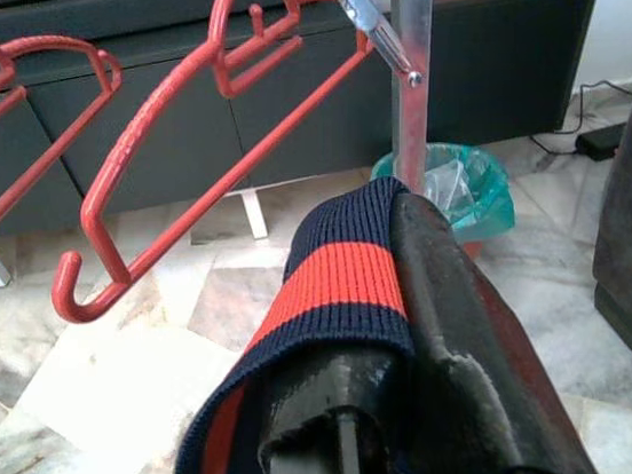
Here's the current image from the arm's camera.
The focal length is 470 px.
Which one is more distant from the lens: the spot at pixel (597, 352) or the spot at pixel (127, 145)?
The spot at pixel (597, 352), I'd say.
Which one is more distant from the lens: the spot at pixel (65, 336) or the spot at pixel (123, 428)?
The spot at pixel (65, 336), I'd say.
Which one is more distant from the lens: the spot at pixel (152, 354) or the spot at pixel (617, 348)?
The spot at pixel (152, 354), I'd say.
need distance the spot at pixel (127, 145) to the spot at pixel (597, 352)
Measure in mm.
942 millimetres
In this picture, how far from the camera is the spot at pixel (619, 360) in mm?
The camera is 841 millimetres from the spot at pixel (619, 360).
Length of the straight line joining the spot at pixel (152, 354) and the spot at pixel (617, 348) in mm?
Somewhere around 926 millimetres.
